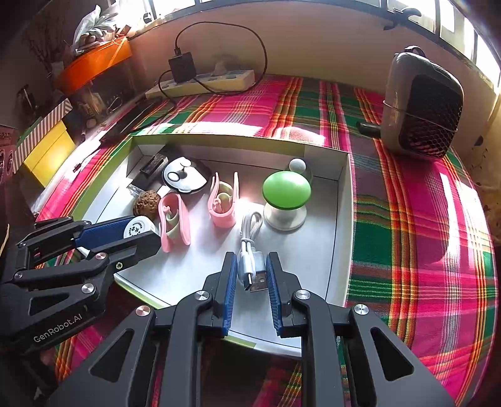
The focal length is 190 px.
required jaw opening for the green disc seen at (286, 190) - 3.2 centimeters
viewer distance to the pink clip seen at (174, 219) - 14.5 centimeters
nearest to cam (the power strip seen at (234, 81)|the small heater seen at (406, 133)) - the small heater
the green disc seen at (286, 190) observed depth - 12.5 centimeters
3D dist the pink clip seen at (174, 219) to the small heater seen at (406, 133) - 25.3 centimeters
